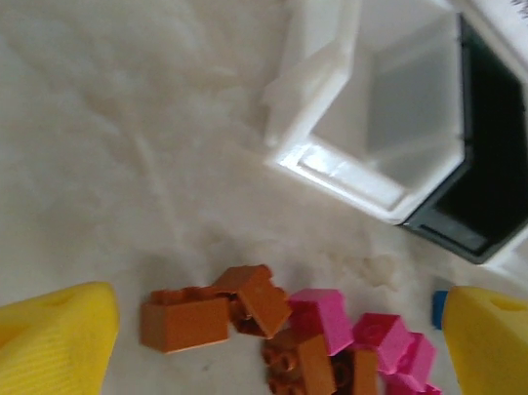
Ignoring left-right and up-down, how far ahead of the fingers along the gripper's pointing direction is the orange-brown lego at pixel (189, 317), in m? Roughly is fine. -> ~0.05 metres.
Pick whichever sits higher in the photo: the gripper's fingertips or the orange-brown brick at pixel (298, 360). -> The gripper's fingertips.
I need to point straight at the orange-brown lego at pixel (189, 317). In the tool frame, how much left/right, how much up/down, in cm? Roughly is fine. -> Left: 4 centimetres, down: 6 centimetres.
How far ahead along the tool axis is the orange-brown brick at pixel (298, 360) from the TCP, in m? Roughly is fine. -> ~0.07 metres.
